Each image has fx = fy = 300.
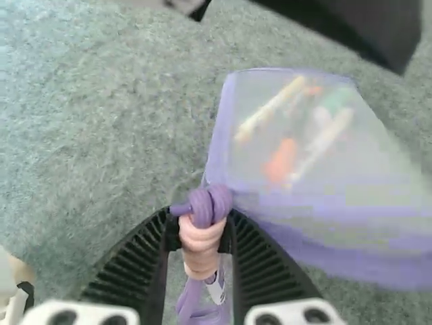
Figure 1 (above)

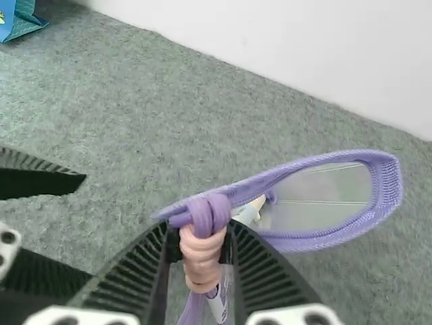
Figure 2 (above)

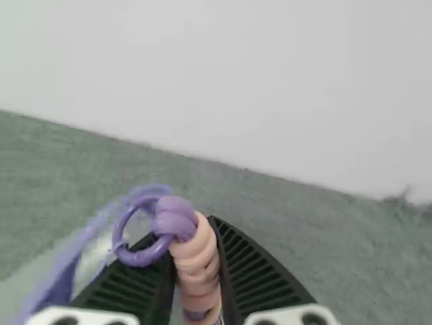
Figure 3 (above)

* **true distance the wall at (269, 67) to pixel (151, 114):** 15.0cm
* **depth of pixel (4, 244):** 27.6cm
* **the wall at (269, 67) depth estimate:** 31.8cm
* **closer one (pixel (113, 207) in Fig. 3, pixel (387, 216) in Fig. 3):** pixel (113, 207) in Fig. 3
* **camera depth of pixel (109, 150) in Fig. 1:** 28.8cm
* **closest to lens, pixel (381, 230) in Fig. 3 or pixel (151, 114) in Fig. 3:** pixel (151, 114) in Fig. 3
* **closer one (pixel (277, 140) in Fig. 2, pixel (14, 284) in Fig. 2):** pixel (14, 284) in Fig. 2
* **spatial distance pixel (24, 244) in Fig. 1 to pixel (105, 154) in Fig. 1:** 10.0cm
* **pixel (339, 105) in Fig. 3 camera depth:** 35.2cm
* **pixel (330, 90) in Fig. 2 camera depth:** 46.3cm
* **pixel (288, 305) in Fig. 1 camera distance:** 7.8cm
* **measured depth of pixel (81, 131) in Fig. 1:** 29.5cm
